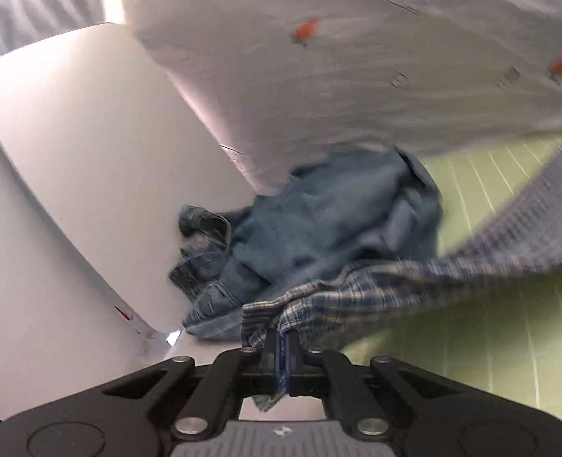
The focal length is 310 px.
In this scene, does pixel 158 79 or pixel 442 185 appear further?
pixel 158 79

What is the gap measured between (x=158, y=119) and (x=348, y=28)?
16.10 inches

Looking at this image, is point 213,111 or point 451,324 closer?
point 451,324

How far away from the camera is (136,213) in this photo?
0.481 metres

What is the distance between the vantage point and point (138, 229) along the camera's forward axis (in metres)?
0.474

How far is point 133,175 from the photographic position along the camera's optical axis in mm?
501

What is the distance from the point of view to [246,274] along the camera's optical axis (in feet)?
1.289

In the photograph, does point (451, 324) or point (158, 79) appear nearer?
point (451, 324)

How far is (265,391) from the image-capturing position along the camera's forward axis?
9.2 centimetres

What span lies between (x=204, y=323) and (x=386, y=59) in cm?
51.5

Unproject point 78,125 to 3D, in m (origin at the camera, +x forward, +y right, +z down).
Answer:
(0.439, -0.360, -0.192)

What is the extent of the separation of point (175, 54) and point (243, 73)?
18.4 centimetres

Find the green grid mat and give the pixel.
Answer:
(487, 376)

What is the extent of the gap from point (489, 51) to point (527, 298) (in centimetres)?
42.1

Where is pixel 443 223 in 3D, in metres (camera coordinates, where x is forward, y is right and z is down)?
(0.358, 0.210, -0.009)

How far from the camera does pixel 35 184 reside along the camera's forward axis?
35.6cm

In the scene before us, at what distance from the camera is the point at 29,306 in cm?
34.2

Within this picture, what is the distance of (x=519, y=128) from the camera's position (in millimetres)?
420
